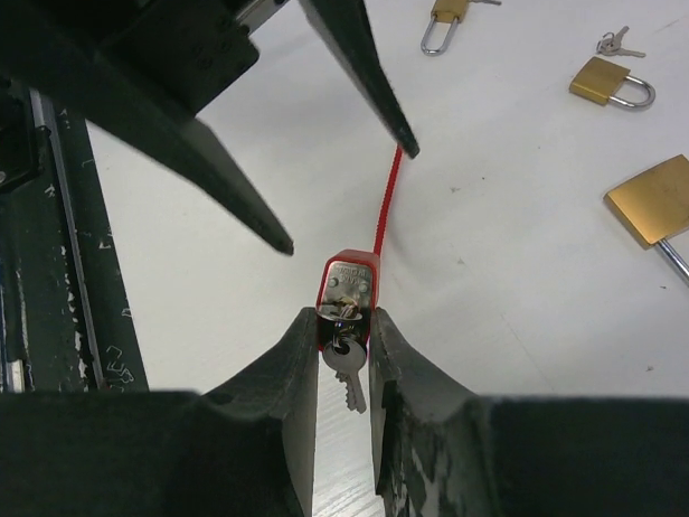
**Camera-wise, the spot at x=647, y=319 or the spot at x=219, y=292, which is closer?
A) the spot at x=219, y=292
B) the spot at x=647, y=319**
B

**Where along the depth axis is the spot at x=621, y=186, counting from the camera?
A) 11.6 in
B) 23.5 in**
A

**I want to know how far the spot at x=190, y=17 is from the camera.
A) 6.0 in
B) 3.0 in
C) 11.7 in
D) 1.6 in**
A

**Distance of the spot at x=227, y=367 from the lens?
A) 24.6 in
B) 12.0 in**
B

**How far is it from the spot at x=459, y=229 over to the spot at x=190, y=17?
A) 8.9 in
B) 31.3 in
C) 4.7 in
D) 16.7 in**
A

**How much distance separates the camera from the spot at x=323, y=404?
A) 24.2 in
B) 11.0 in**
B

